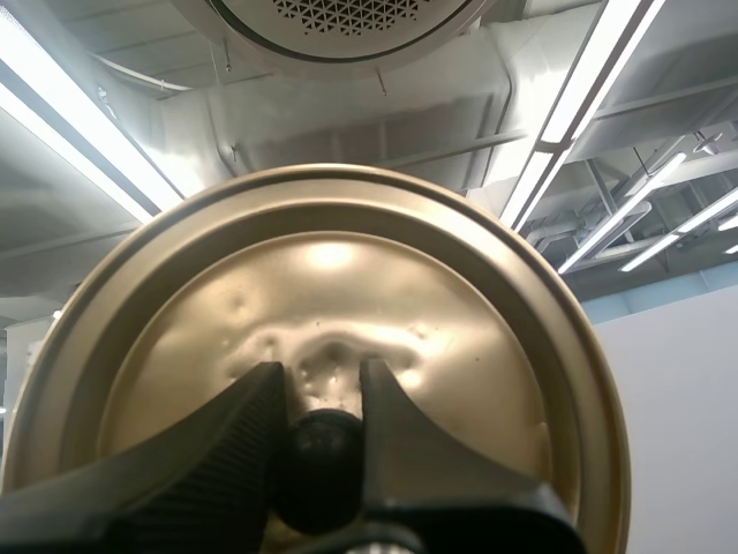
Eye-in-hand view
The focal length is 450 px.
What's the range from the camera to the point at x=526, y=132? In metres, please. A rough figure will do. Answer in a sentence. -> Measured from the camera, the point at x=526, y=132 is 2.23 metres away.
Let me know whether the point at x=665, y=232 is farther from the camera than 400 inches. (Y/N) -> N
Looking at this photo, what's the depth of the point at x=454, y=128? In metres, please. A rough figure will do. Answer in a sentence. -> The camera sees the point at x=454, y=128 at a depth of 2.07 metres.
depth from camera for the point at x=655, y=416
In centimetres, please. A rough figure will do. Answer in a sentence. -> Seen from the camera, the point at x=655, y=416 lies at a depth of 51 centimetres.
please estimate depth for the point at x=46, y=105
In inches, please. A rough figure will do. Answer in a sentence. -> From the lens, the point at x=46, y=105 is about 52 inches away.
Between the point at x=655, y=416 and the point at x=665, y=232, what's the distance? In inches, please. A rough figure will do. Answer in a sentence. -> The estimated distance from the point at x=665, y=232 to the point at x=655, y=416 is 193 inches.
